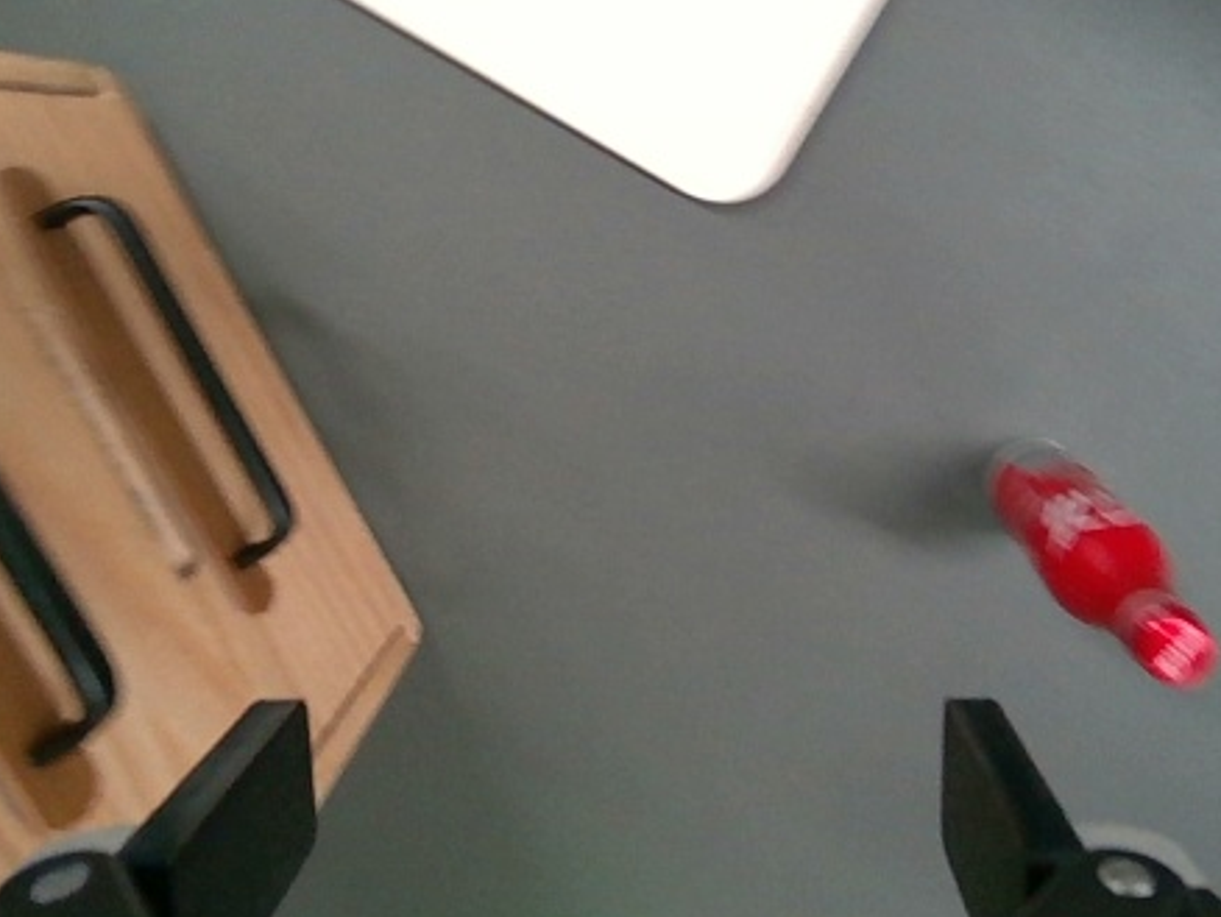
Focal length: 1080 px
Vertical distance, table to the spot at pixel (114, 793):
26 centimetres.
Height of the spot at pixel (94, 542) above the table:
20 centimetres.
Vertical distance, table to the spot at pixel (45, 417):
19 centimetres.
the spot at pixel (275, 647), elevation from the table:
14 centimetres.
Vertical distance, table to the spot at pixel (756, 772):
0 centimetres.
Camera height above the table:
56 centimetres.
